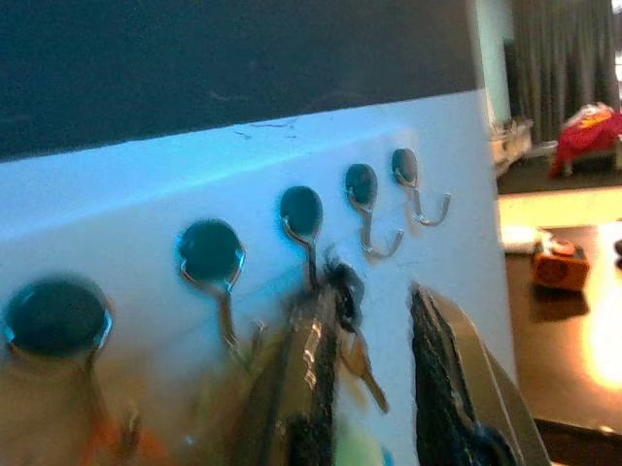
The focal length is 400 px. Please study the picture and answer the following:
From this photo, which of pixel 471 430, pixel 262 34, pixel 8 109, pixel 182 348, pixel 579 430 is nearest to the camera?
pixel 471 430

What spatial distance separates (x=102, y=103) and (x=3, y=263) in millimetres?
46

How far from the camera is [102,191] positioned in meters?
0.101

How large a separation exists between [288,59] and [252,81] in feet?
0.079

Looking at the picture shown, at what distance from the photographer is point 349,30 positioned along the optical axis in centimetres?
19.1

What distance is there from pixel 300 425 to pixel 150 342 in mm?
54

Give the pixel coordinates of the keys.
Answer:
(352, 340)

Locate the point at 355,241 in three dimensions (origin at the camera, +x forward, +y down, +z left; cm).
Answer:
(17.6, 0.4, -1.8)

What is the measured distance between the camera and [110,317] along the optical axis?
98 millimetres

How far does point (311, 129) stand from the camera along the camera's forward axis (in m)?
0.163

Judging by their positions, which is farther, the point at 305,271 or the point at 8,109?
the point at 305,271

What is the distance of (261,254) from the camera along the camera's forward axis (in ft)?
0.441

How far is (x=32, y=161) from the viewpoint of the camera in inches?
3.58

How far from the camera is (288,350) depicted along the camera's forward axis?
84 millimetres

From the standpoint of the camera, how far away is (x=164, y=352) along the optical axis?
0.351 feet

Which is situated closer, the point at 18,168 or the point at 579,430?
the point at 18,168

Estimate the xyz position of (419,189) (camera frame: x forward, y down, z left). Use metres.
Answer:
(0.230, -0.025, -0.061)

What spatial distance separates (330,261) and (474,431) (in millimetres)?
98
